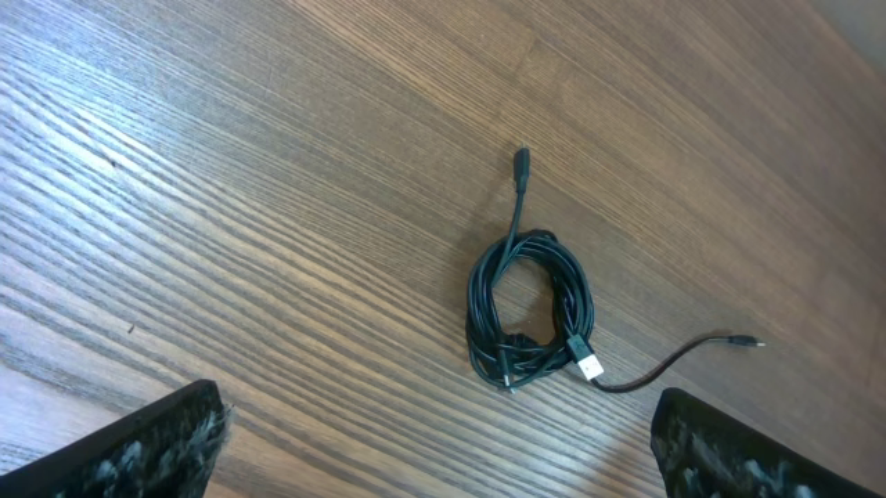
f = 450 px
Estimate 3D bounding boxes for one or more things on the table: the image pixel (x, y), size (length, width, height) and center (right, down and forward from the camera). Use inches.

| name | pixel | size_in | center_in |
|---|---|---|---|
| coiled black USB cable | [501, 360] | [8.0, 5.5, 1.2] | [3.5, 1.9, 12.2] |

